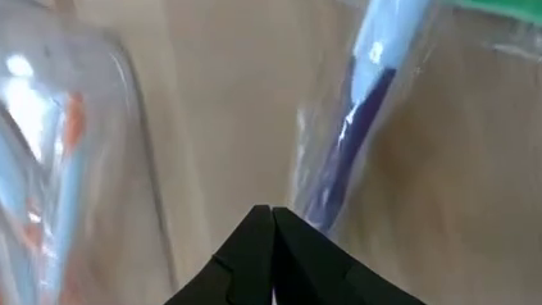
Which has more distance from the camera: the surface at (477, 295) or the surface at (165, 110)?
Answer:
the surface at (165, 110)
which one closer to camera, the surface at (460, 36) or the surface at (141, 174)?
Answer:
the surface at (460, 36)
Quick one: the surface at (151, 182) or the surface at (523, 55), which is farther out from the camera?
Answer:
the surface at (151, 182)
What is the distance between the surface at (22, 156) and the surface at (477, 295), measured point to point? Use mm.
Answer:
173 mm
